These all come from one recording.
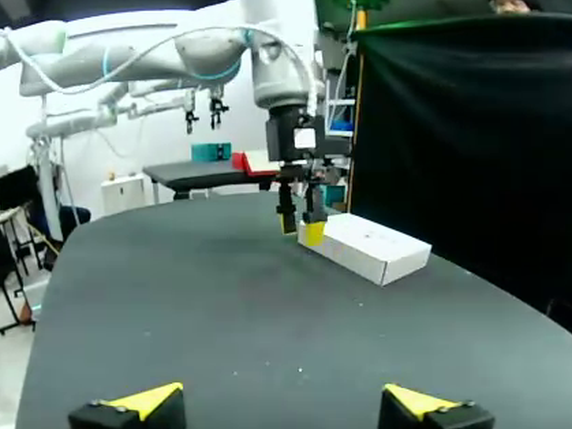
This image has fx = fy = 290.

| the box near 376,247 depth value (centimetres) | 42.5 |
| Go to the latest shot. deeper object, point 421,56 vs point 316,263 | point 421,56 |
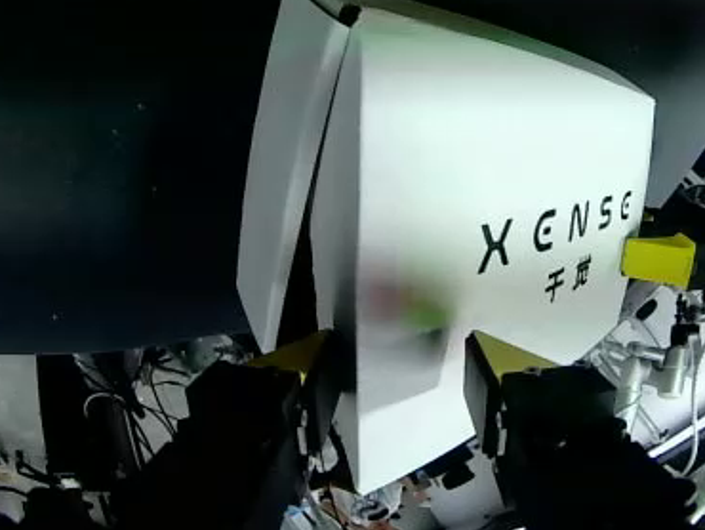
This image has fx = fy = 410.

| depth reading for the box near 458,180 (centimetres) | 9.9 |
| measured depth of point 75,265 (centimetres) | 14.3 |
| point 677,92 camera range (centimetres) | 25.4 |
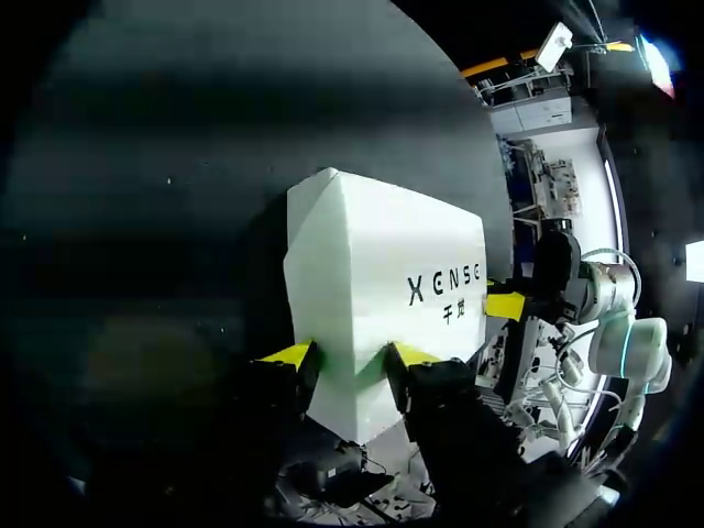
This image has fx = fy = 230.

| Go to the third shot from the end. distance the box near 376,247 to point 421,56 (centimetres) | 85.5 |
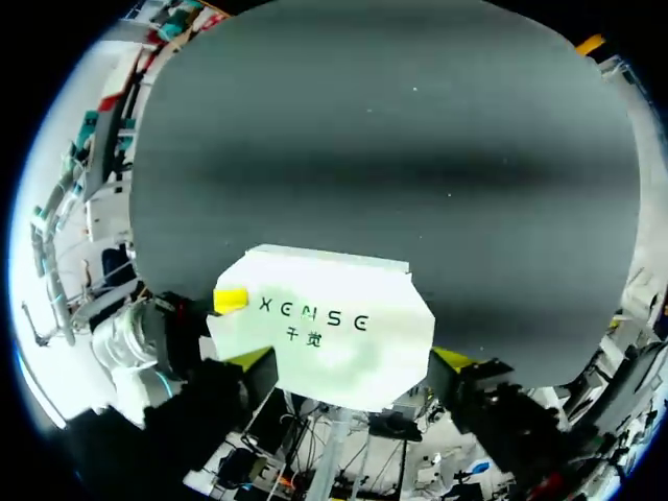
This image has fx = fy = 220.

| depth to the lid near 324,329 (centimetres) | 21.3 |
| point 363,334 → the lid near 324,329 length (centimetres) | 4.0 |
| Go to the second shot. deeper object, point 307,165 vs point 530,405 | point 307,165 |
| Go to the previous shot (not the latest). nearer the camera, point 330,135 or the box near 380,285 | box near 380,285 |
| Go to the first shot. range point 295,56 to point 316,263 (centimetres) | 31.8 |
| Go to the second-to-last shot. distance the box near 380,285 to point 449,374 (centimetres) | 5.1 |
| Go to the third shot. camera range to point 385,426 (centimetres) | 10.6 |
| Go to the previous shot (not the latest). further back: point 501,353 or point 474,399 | point 501,353 |
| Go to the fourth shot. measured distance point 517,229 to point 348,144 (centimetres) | 22.6 |
